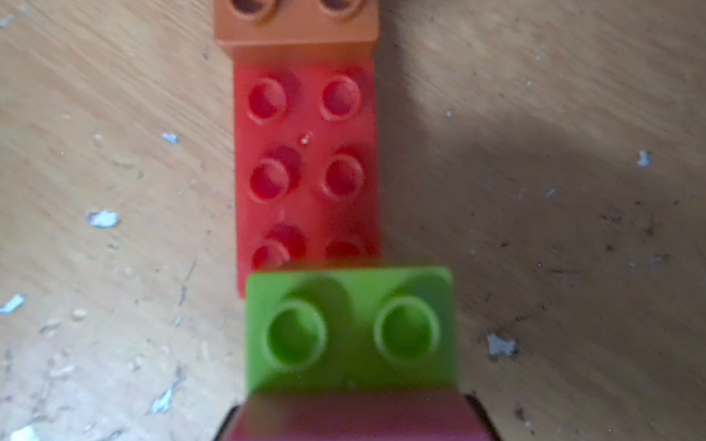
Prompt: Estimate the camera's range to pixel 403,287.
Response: Roughly 87 mm from the viewpoint.

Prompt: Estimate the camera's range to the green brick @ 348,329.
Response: Roughly 86 mm from the viewpoint.

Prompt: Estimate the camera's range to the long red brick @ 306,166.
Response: Roughly 119 mm from the viewpoint.

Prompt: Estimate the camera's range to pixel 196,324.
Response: Roughly 142 mm from the viewpoint.

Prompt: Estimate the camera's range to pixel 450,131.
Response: Roughly 141 mm from the viewpoint.

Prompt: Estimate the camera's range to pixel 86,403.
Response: Roughly 142 mm from the viewpoint.

